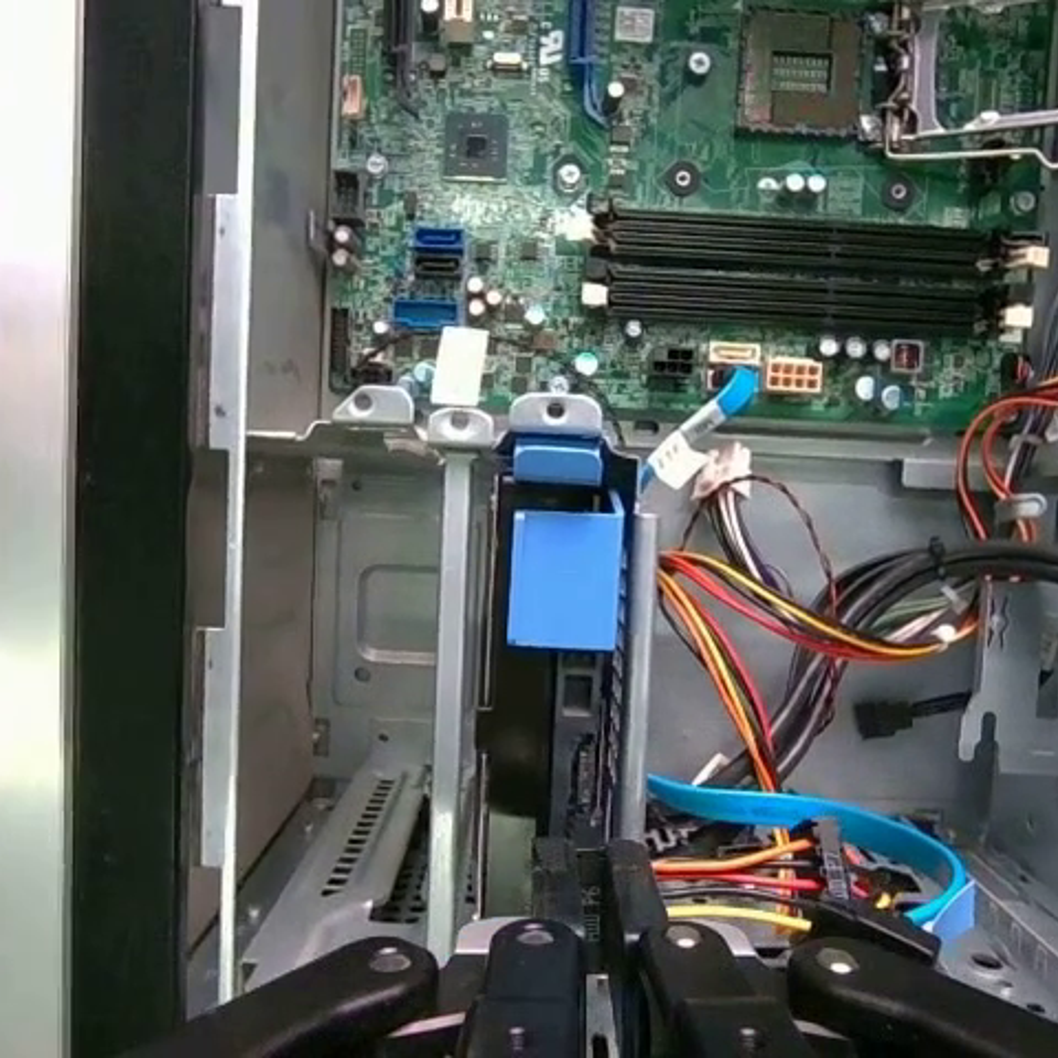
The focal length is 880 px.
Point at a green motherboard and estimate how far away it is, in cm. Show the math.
Pixel: (565, 144)
Edges: (335, 196), (1037, 219)
Span in the image = sqrt((1037 - 335)^2 + (219 - 196)^2) = 702 px
True span: about 24.1 cm
Depth = focal length * true span / span in the image = 880 * 24.1 / 702 = 30.2 cm
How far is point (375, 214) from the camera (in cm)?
29.6
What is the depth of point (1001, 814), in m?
0.311
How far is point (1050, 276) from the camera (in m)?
0.308
